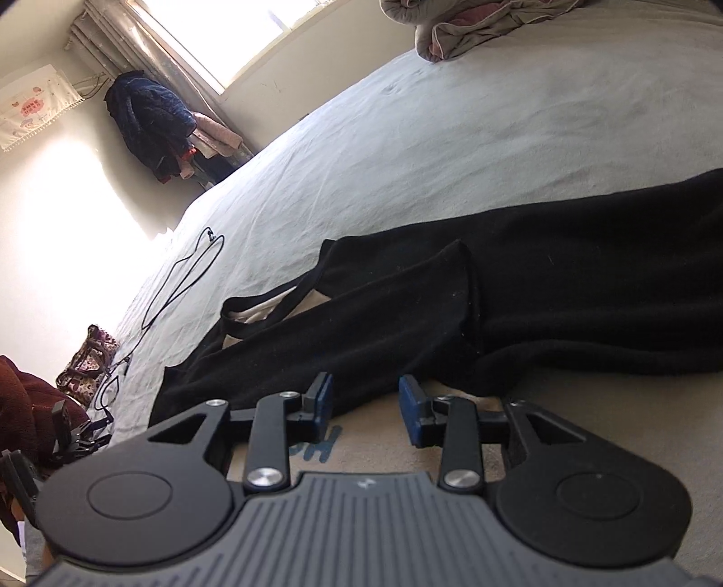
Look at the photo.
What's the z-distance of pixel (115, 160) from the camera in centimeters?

174.9

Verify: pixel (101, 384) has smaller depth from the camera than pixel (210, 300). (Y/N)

N

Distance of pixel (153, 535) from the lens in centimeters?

3.5

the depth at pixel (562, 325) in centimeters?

12.5

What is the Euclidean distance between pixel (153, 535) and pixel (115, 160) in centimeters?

264.6

